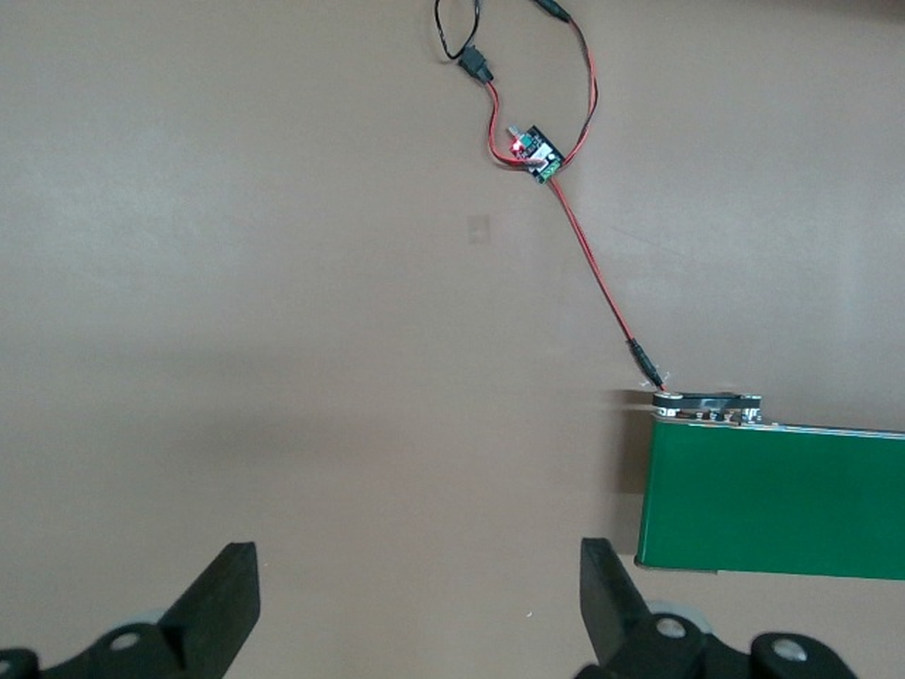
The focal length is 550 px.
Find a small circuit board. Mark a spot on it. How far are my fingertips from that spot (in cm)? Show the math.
Where the fingertips would meet: pixel (422, 552), depth ≈ 16.4 cm
Small circuit board: pixel (529, 144), depth ≈ 55.8 cm
Forward = object depth − fingertip depth = 55.8 − 16.4 = 39.4 cm
Right of the fingertips ≈ 8.4 cm
Down from the fingertips ≈ -26.7 cm
Straight-line distance = √(forward² + right² + down²) = √(39.4² + 8.4² + (-26.7)²) = 48.3 cm
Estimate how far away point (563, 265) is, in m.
0.581
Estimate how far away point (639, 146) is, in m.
0.568
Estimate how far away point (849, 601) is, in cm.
63.6
